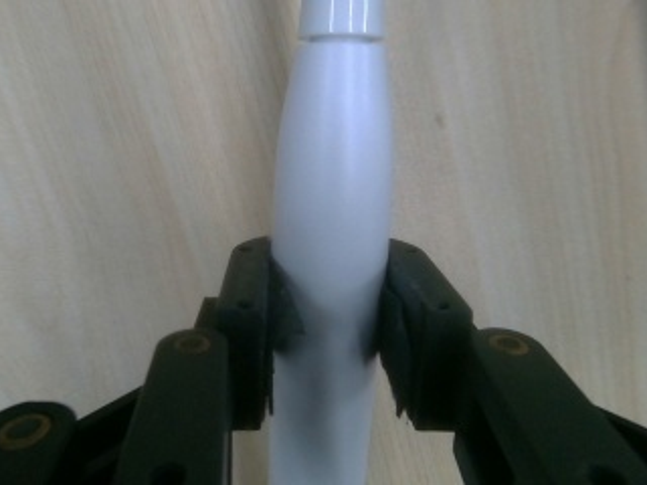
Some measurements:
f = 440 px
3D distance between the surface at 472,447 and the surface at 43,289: 4.6 in
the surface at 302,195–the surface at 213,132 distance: 1.9 in
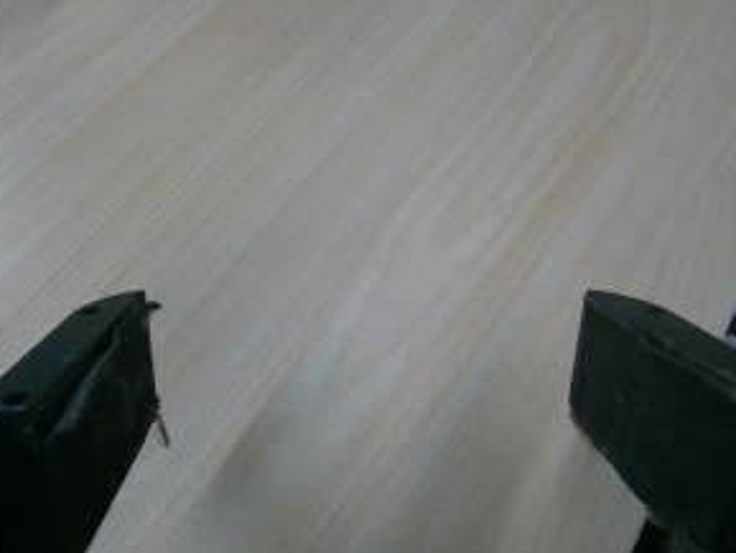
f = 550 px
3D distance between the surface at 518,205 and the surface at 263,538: 4.1 in
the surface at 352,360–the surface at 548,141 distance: 3.4 in
